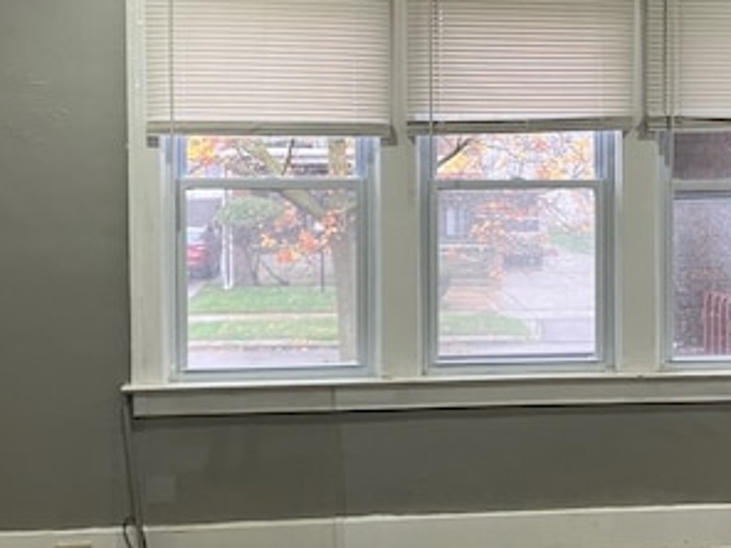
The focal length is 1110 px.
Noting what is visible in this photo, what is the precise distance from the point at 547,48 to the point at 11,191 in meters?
1.86

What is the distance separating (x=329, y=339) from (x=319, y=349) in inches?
1.9

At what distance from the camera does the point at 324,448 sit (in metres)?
3.90

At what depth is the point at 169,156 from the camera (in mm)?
3820

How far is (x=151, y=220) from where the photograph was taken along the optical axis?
3.79 meters

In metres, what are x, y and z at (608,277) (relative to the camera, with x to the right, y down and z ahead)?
(0.88, 0.01, 3.95)

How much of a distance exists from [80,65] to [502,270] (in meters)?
1.59

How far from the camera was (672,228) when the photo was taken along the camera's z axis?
3925mm

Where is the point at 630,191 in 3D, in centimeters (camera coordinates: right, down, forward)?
(95, -29, 386)

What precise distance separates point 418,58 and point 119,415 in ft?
5.17

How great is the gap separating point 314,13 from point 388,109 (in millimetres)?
405

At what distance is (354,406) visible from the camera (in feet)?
12.7

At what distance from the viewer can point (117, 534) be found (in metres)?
3.87

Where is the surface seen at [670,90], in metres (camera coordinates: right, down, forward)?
(1.08, -0.65, 3.82)

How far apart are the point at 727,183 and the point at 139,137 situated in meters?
2.07

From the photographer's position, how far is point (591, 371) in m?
3.95

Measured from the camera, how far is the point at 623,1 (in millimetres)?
3794

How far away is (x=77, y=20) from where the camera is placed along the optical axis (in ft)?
12.3
